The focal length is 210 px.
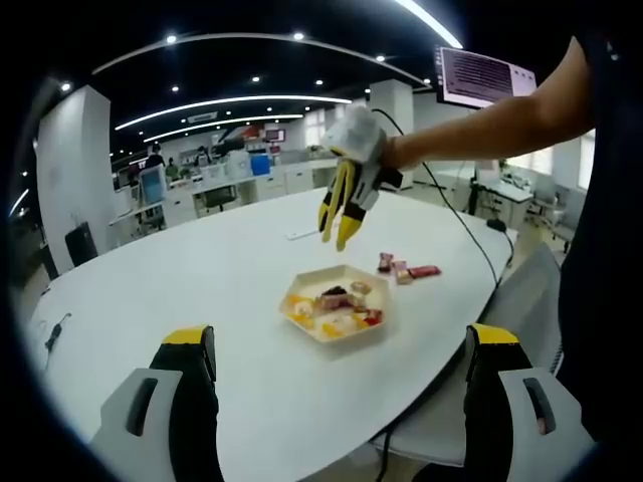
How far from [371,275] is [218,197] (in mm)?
3314

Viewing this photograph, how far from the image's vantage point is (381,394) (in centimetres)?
23.4

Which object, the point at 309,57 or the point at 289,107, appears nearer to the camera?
the point at 309,57

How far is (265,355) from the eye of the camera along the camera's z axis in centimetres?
29.9

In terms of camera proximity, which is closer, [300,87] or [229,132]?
[300,87]

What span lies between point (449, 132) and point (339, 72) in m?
4.983

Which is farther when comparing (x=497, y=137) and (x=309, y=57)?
(x=309, y=57)

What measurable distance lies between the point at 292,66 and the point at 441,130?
4.632 m

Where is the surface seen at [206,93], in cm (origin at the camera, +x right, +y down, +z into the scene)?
(-308.5, -344.6, 344.9)

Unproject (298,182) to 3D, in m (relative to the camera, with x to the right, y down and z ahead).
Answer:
(-0.503, -0.763, 2.766)

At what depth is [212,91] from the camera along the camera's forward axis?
3457 millimetres

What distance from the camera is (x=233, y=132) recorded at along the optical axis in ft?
18.896

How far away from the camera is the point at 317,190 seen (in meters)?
1.387

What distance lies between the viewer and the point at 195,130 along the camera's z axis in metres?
5.161

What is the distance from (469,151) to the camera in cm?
25.4

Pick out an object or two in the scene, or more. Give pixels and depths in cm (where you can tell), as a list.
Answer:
- grey mesh chair [522,291]
- beige hexagonal tray [347,270]: 48.5 cm
- black cable [473,238]
- white oval table [201,270]: 53.6 cm

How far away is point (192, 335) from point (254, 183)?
104.90 inches

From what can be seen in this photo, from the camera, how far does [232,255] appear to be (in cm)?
61.7
